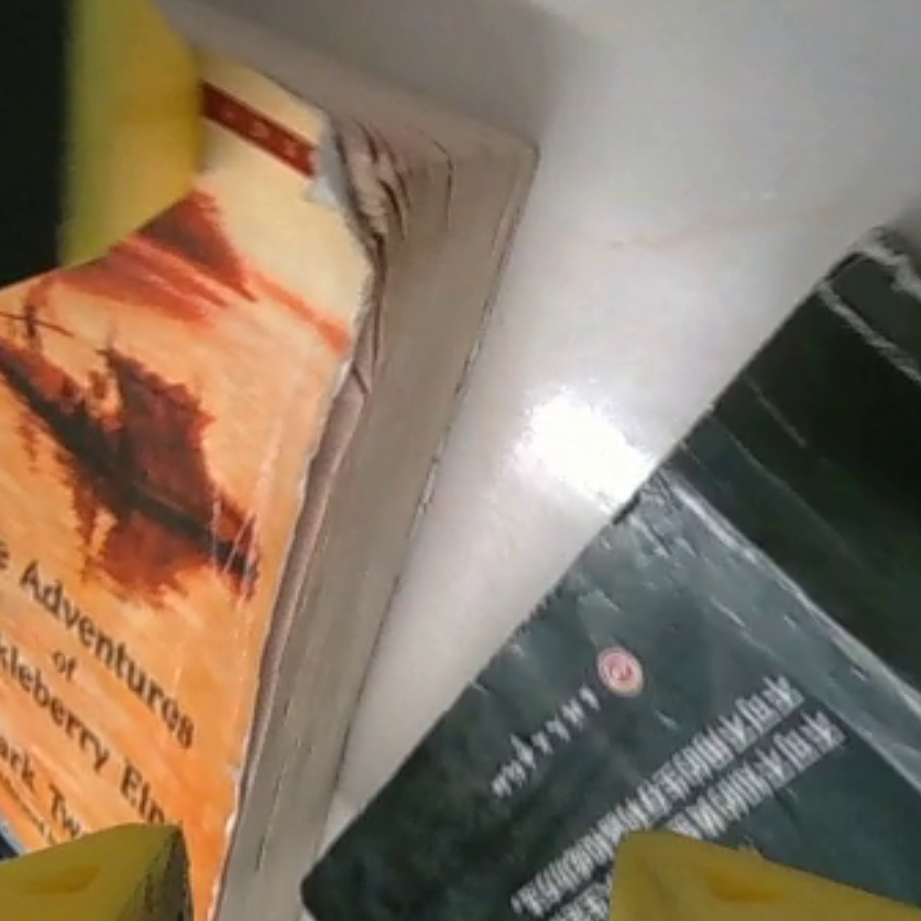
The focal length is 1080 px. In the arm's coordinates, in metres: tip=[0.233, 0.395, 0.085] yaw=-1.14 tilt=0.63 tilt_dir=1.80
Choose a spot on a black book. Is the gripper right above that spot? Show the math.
Black book: at (916, 640)
Spot straight below the gripper: (651, 639)
Error right in the picture ≈ 0.031 m
Error up in the picture ≈ 0.009 m
Picture right, in the arm's axes = (cos(yaw), sin(yaw)) = (cos(-1.14), sin(-1.14)) = (0.418, -0.909)
Picture up, in the arm's axes = (-sin(yaw), cos(yaw)) = (0.909, 0.418)
Move = error right · picture right + error up · picture up = 0.031 · (0.418, -0.909) + 0.009 · (0.909, 0.418) = (0.021, -0.024) m
New position = tip + move = (0.233, 0.395) + (0.021, -0.024) = (0.254, 0.371) m
Distance to move = √(0.021² + (-0.024)²) = 0.032 m
Lined up (within 0.02 m)? 0.032 ≥ 0.02, so no
